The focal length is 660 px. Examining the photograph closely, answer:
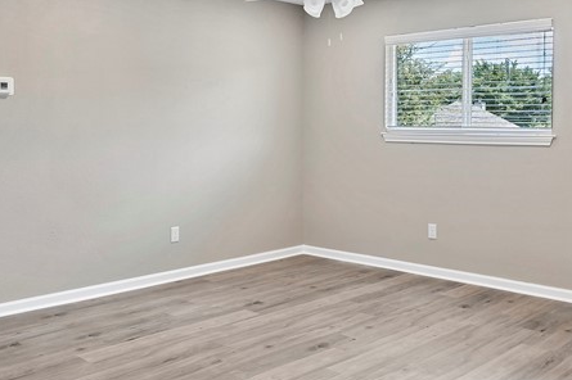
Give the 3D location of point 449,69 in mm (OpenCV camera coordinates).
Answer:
(1449, -1071, 5706)

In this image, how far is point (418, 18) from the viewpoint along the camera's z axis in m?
5.81

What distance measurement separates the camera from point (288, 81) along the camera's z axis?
6668mm

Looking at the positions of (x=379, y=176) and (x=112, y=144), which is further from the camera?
(x=379, y=176)

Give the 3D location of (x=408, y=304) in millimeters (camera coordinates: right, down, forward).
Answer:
(921, 838, 5049)

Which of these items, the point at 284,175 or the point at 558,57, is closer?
the point at 558,57

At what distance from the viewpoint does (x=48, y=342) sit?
424cm

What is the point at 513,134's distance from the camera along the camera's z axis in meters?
5.28

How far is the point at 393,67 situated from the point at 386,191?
117 cm

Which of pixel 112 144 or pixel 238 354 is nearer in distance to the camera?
pixel 238 354

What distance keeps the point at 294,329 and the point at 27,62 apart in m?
2.68

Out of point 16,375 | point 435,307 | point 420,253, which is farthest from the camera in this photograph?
point 420,253

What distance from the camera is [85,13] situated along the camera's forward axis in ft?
16.5

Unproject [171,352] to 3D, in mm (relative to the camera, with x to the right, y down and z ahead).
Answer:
(-663, 932, 4034)

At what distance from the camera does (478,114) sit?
5.55 metres

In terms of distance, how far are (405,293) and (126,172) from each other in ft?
8.03

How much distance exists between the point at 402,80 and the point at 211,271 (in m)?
2.48

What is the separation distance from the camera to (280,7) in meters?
6.50

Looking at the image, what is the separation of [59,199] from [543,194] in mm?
3718

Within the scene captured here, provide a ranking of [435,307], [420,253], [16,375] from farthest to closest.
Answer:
[420,253], [435,307], [16,375]

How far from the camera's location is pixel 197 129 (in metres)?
5.88

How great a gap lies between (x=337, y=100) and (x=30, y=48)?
9.74 ft

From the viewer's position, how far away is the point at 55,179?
5.00 m
